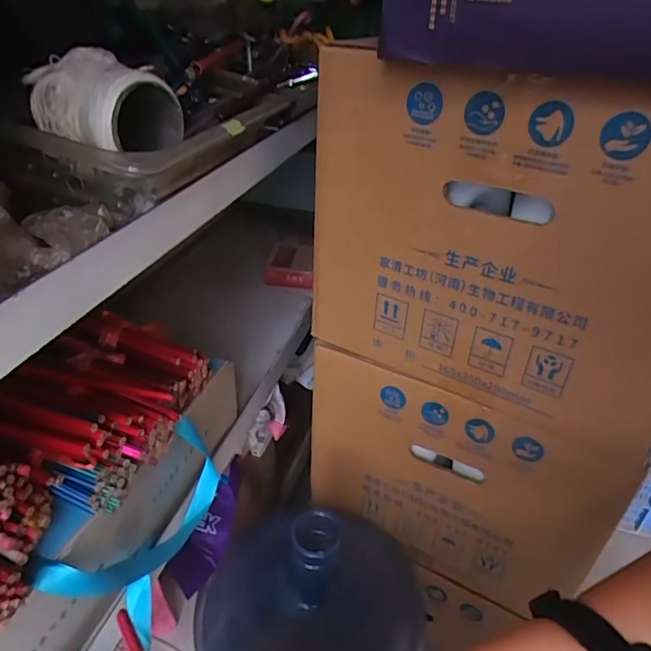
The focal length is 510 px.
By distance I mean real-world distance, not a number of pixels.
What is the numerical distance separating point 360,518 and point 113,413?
1.361 ft

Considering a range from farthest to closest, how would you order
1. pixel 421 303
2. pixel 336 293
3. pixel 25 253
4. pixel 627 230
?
1. pixel 336 293
2. pixel 421 303
3. pixel 627 230
4. pixel 25 253

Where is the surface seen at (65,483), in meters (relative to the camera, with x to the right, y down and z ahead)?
(-0.195, 0.119, 0.385)

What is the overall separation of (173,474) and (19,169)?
0.988ft

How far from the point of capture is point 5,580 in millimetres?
330

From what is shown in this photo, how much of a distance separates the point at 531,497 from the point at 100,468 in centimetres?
42.3

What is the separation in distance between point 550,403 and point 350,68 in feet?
1.134

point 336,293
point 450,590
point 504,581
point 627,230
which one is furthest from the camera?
point 450,590

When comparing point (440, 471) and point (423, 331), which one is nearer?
point (423, 331)

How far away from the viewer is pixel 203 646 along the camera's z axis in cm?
54.6

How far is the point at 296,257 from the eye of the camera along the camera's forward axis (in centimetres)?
104.0

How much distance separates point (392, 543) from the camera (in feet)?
2.303

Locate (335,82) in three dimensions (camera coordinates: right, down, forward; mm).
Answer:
(9, -208, 440)

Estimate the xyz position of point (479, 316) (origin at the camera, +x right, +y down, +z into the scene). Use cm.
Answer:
(14.1, -0.9, 47.0)

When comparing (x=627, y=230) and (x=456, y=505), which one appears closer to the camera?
(x=627, y=230)

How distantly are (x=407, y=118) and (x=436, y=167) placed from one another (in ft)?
0.155

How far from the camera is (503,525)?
58.0 centimetres

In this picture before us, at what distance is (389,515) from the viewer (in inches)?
26.64

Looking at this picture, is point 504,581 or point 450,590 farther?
point 450,590

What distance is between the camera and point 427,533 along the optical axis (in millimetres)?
654

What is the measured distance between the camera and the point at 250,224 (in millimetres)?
1001

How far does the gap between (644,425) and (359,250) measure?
29.6 centimetres

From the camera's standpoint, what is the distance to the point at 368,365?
0.574 m
